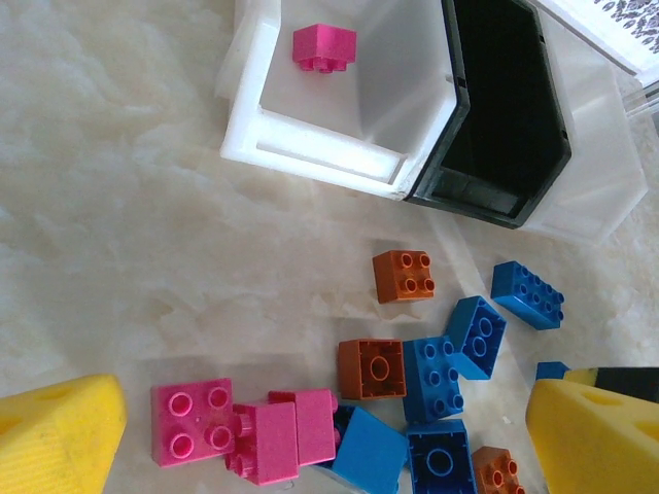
**Question:** Determine the displacement, expressed in the gripper frame, that brings the fingertips to the white bin at (310, 154).
**Answer:** Left: 0.9 cm, then up: 2.0 cm, then forward: 15.8 cm.

